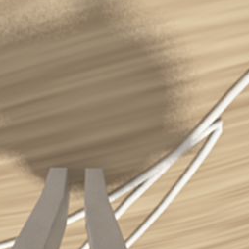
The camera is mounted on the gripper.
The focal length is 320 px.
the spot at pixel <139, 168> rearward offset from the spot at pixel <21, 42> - 3.5 cm.
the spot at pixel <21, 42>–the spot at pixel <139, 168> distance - 7.6 cm.
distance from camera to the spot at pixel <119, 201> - 15.4 cm.
